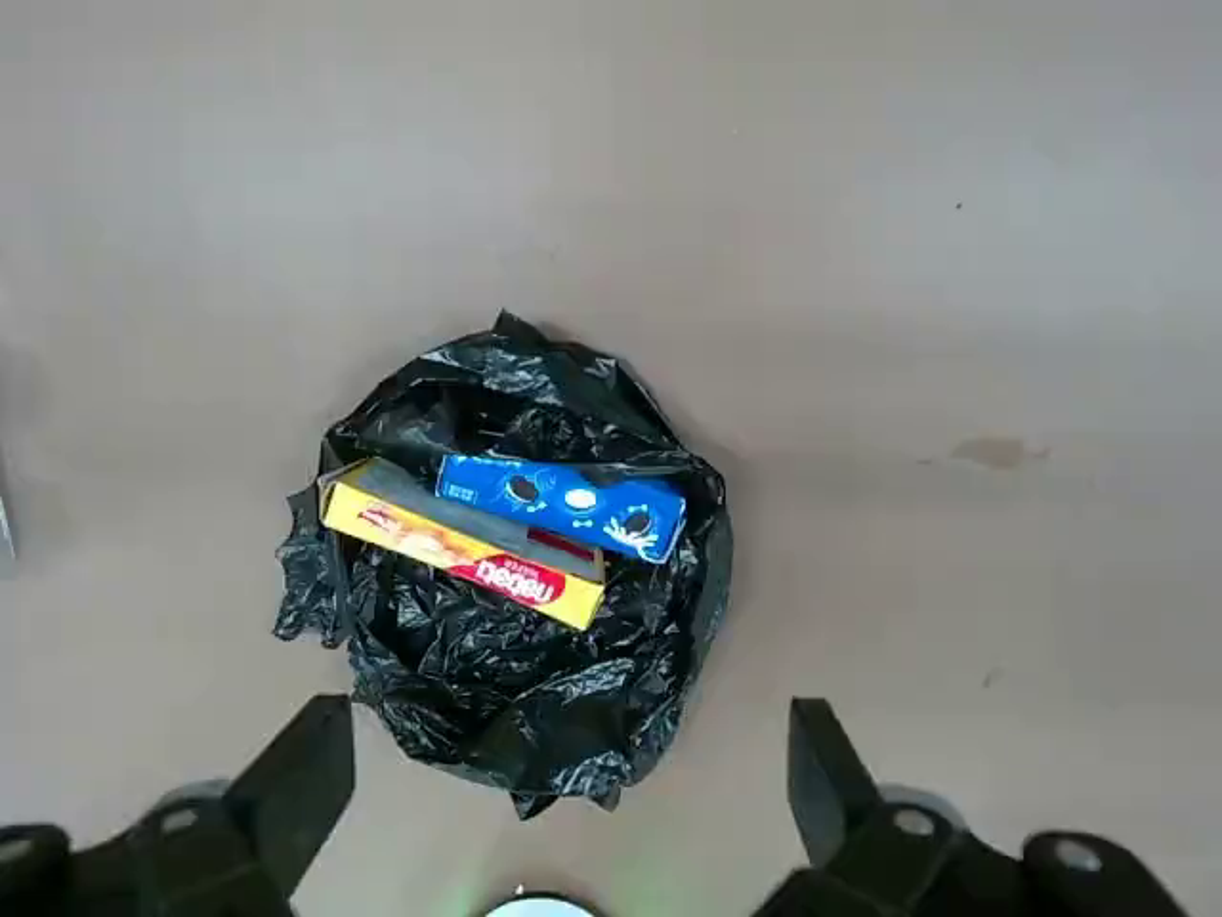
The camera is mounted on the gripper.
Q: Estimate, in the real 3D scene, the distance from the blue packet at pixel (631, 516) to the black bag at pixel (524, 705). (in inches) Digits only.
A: 8.0
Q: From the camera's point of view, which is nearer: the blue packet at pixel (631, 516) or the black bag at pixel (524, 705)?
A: blue packet
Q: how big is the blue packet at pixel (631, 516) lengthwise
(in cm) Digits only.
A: 17.5
